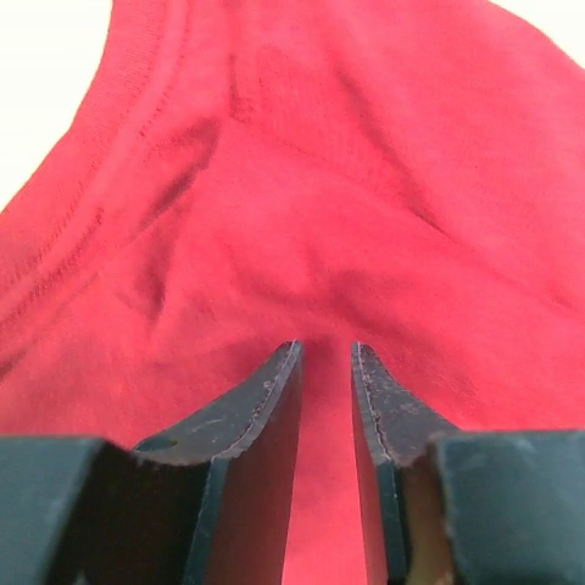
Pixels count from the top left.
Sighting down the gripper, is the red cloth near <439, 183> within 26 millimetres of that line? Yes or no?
No.
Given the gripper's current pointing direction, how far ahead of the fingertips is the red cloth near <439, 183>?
5.4 centimetres.
